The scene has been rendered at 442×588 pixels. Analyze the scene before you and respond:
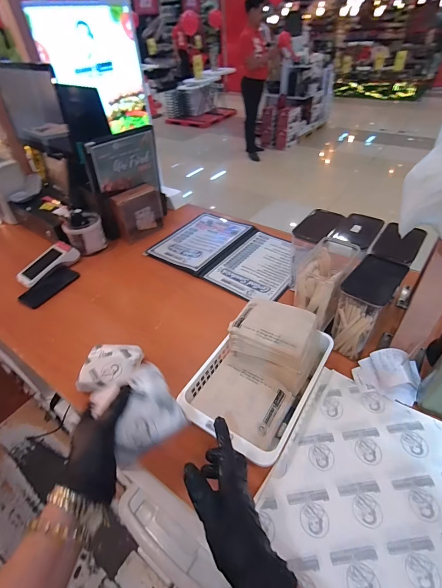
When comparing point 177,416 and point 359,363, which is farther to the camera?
point 359,363

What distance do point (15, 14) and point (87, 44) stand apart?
553mm

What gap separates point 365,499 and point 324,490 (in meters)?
0.061

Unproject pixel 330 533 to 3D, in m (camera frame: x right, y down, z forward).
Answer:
(0.158, 0.347, 0.445)

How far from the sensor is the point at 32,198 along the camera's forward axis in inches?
43.82

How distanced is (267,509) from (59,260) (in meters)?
0.856

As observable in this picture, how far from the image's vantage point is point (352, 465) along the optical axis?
1.672 feet

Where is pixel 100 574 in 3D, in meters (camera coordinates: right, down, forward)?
(-0.436, 1.017, 1.115)

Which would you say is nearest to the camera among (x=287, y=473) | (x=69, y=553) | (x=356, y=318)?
(x=69, y=553)

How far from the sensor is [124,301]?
851 millimetres

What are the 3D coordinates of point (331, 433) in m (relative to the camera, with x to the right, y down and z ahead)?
(0.198, 0.249, 0.548)

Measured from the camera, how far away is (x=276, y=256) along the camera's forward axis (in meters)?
0.957

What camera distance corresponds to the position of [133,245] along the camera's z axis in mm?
1044

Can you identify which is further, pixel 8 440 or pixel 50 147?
pixel 50 147

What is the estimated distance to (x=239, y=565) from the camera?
289 millimetres

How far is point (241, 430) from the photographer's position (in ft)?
1.708

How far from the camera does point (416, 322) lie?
0.563 metres

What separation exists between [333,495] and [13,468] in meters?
1.481

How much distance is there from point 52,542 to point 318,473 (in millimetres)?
385

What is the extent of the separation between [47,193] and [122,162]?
388mm

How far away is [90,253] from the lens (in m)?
1.006

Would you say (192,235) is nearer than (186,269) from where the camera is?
No

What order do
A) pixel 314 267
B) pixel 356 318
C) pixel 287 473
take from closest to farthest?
pixel 287 473, pixel 356 318, pixel 314 267
